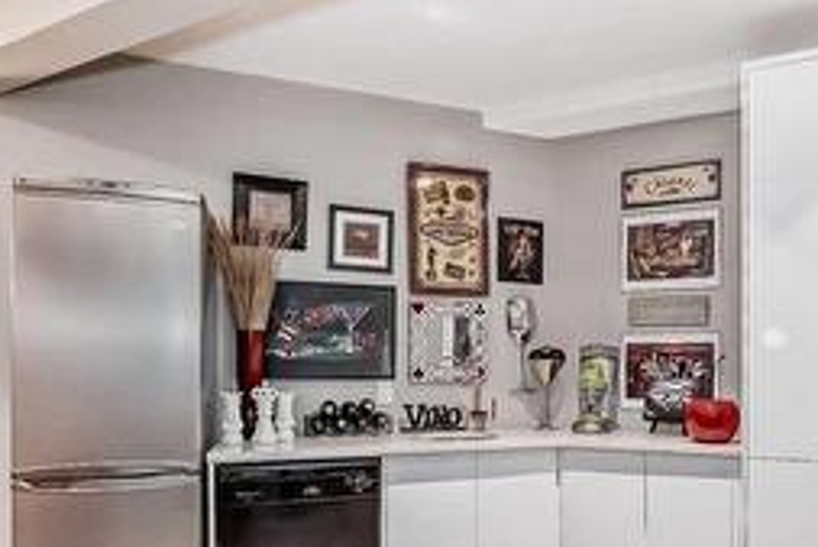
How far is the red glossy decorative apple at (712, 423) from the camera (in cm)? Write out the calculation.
Edge pixels: (683, 420), (741, 420)
Real size ≈ 26.5 cm
Apparent size = 741 − 683 = 58 px
Focal length ≈ 700 px
Depth = focal length × real size ÷ apparent size = 700 × 26.5 ÷ 58 = 319.8 cm
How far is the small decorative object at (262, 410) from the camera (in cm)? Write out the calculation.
Edge pixels: (265, 384), (264, 445)
Real size ≈ 27.8 cm
Apparent size = √((265 − 264)² + (445 − 384)²) = 61 px
Depth = focal length × real size ÷ apparent size = 700 × 27.8 ÷ 61 = 319.0 cm
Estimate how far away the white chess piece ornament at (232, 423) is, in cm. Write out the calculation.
Edge pixels: (230, 390), (231, 449)
Real size ≈ 26.2 cm
Apparent size = √((231 − 230)² + (449 − 390)²) = 59 px
Depth = focal length × real size ÷ apparent size = 700 × 26.2 ÷ 59 = 310.8 cm
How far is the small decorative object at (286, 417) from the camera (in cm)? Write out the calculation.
Edge pixels: (285, 390), (284, 444)
Real size ≈ 24.7 cm
Apparent size = √((285 − 284)² + (444 − 390)²) = 54 px
Depth = focal length × real size ÷ apparent size = 700 × 24.7 ÷ 54 = 320.2 cm
